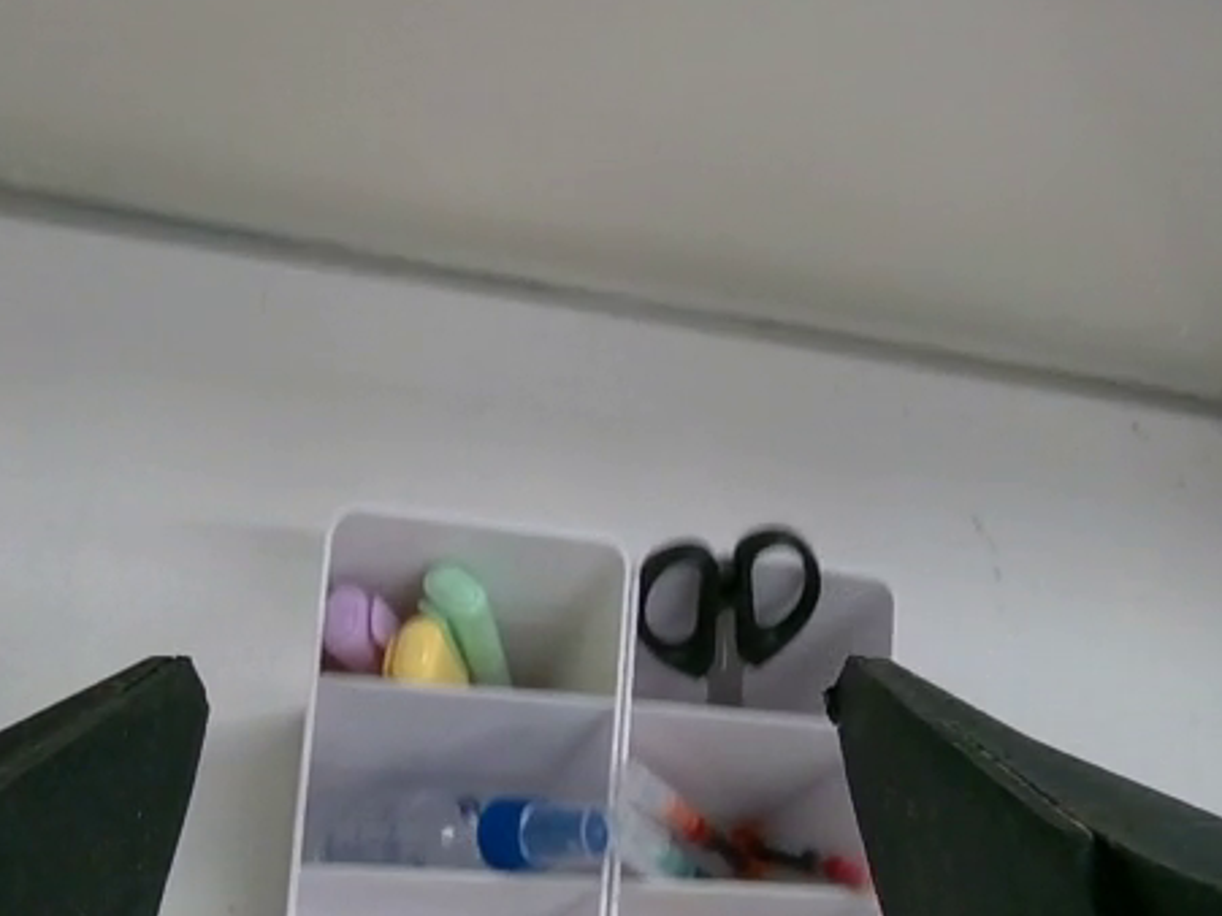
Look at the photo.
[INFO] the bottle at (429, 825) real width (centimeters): 2.4
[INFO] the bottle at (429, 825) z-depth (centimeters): 34.0
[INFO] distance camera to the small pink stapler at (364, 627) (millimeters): 331
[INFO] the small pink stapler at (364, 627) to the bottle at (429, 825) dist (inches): 2.7
